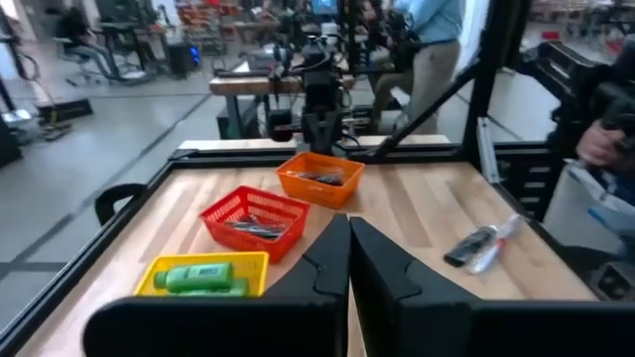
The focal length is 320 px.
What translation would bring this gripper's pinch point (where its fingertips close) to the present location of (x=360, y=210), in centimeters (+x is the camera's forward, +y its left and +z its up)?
(54.3, -7.4, -3.9)

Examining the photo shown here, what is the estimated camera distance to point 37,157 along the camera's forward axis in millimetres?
3143

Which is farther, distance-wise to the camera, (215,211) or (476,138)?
(476,138)

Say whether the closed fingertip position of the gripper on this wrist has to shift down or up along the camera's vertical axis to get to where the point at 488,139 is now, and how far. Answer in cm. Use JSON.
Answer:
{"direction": "up", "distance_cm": 12.4}

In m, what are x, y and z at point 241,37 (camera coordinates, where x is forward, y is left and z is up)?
(4.586, 1.114, 2.080)

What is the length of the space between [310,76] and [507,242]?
453mm

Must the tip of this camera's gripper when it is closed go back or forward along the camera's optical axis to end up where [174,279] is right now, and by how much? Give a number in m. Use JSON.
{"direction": "forward", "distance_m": 0.316}

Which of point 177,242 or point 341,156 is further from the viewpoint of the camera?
point 341,156

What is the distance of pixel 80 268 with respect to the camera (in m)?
0.511

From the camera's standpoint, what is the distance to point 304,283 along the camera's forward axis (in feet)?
0.207

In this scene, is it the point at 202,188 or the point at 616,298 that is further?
the point at 202,188

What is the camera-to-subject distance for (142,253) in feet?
1.837

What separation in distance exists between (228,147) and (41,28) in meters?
5.015

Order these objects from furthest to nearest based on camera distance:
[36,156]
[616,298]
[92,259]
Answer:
[36,156] > [92,259] > [616,298]

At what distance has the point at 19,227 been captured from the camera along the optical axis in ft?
7.069

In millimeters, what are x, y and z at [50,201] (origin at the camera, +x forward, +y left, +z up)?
(2415, 2045, -149)

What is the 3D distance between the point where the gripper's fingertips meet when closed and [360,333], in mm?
348

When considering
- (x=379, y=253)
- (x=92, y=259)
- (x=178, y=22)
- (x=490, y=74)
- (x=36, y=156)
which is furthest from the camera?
(x=178, y=22)

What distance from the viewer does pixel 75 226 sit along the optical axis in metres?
2.145

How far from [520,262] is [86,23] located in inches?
223.81

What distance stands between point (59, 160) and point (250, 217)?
3.413 m

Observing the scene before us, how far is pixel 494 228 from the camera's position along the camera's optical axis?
57.5 centimetres

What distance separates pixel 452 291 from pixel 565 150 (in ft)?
3.282

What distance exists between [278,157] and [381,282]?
2.630ft

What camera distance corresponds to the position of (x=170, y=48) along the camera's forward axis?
4.589 metres

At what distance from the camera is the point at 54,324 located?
0.437m

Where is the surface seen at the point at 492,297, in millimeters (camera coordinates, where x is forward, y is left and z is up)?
(444, -242, -160)
